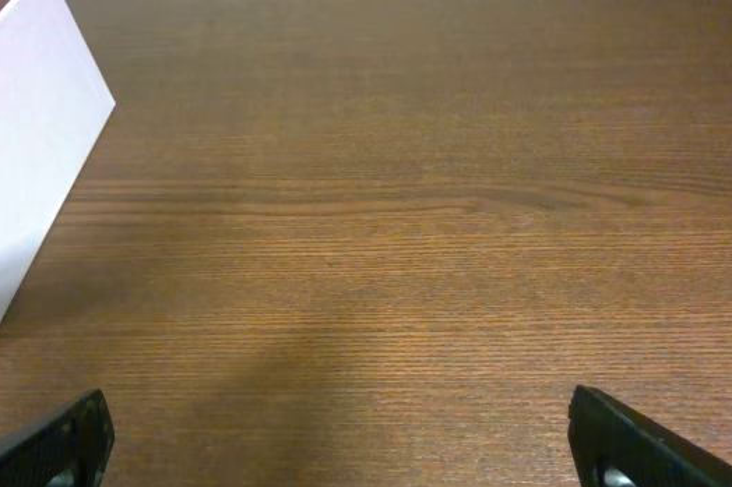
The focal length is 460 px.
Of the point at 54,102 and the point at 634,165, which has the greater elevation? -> The point at 54,102.
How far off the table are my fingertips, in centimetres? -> Approx. 10.1 centimeters.
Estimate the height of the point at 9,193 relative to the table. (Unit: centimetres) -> Approx. 3.8 centimeters.
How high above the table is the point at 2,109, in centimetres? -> Approx. 6.8 centimeters.
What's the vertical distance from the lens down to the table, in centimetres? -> Approx. 19.8 centimeters.
